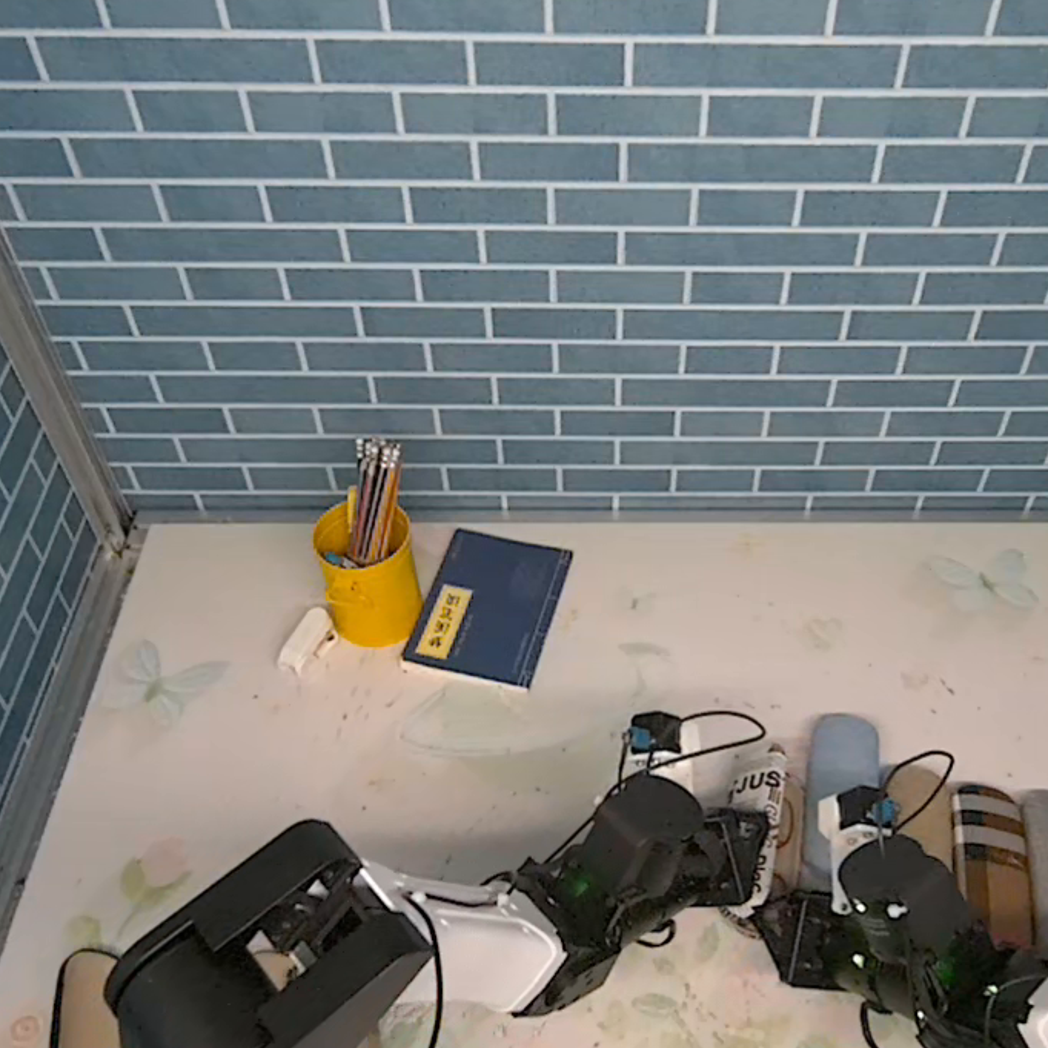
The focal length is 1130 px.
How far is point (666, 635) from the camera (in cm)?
113.6
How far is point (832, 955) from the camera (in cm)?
79.3
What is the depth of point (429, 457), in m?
1.194
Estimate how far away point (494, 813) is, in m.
1.014
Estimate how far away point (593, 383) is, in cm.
112.9
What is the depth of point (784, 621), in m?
1.150
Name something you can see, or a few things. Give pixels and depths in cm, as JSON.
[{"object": "white eraser sharpener", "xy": [314, 636], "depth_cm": 108.5}, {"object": "yellow pen cup", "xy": [369, 604], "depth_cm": 106.3}, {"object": "dark blue book", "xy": [489, 609], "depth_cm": 113.5}, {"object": "pencils in cup", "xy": [378, 466], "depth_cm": 104.2}]
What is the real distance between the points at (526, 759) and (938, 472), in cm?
55.1
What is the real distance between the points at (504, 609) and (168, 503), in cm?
42.0
